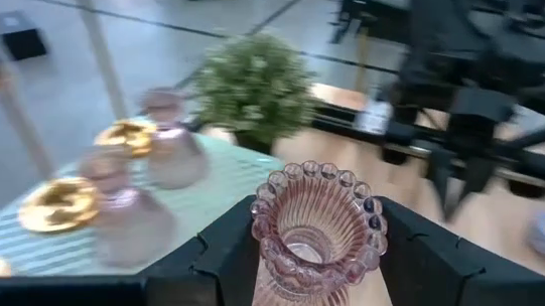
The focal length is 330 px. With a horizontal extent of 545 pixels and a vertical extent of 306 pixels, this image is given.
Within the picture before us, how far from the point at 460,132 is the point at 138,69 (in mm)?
2602

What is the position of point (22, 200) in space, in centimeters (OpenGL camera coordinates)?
(-24.3, -4.7, -32.6)

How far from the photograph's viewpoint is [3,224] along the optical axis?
0.303 m

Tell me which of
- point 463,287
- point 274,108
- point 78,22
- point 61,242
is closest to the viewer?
point 463,287

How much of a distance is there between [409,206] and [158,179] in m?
0.379

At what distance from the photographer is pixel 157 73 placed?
2.511m

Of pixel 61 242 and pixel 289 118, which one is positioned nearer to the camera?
pixel 61 242

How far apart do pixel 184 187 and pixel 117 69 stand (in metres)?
2.547

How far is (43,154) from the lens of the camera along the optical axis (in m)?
1.794

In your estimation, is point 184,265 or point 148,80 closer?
point 184,265

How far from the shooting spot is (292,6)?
3870mm

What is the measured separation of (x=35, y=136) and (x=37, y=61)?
105.1 centimetres

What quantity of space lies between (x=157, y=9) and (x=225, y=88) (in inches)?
143.49

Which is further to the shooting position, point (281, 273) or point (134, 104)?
point (134, 104)

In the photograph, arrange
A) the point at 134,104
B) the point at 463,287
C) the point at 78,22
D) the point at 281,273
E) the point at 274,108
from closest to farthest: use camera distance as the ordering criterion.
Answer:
the point at 463,287 < the point at 281,273 < the point at 274,108 < the point at 134,104 < the point at 78,22

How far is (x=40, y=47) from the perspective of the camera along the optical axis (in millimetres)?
2728

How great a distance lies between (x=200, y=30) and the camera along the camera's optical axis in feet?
10.330

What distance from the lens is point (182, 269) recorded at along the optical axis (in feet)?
0.200

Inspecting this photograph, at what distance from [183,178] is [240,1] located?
13.116 ft

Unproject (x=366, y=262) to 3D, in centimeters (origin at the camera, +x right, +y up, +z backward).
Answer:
(2.6, -3.1, -9.1)

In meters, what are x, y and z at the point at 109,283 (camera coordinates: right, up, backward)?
(-0.018, -0.014, -0.036)

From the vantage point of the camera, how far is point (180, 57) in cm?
274.2

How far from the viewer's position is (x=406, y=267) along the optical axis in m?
0.079
